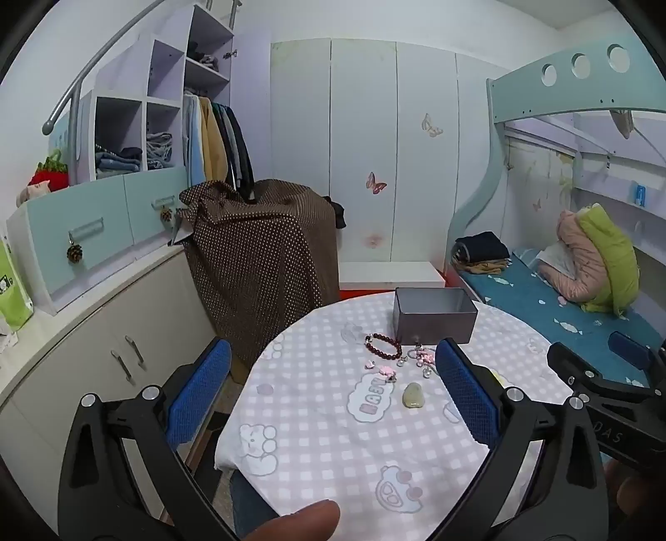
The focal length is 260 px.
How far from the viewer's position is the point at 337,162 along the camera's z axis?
55.38 inches

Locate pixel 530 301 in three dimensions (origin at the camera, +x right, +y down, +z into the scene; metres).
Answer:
(0.977, 0.167, 0.990)

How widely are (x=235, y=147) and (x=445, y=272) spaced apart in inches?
58.09

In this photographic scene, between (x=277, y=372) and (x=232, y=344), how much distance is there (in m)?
0.762

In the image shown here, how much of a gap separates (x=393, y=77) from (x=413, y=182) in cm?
67.5

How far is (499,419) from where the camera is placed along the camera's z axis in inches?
2.17

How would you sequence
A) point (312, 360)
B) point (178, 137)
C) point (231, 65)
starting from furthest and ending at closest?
point (231, 65), point (178, 137), point (312, 360)

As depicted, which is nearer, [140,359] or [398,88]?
[140,359]

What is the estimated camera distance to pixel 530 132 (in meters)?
1.151

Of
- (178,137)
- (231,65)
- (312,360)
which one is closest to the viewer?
(312,360)

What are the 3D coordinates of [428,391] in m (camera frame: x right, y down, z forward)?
(0.137, 0.178, 0.318)

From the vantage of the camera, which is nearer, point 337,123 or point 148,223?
point 148,223

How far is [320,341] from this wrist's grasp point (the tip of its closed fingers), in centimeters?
32.6

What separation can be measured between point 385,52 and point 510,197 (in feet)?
4.029

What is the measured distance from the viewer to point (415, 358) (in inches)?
15.25

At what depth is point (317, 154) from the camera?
139.3 cm

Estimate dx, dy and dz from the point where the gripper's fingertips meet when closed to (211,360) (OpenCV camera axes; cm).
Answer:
(-5.0, 0.3, -3.9)

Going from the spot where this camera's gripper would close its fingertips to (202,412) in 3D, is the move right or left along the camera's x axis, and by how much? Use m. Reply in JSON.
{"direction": "left", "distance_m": 0.049}

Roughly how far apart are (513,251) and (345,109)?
148.3 cm

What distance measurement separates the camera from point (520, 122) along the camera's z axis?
3.724 feet

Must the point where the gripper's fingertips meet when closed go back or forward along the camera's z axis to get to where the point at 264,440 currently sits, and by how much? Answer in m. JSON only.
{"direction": "forward", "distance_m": 0.121}

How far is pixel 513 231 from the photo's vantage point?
57.39 inches

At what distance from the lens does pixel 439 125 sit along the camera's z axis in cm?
126.8

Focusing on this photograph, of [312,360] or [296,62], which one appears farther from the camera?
[296,62]

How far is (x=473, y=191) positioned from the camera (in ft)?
4.593

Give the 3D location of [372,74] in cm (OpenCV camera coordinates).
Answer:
(22.7, -113.6, 117.8)

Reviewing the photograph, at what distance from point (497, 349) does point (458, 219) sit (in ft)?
4.179
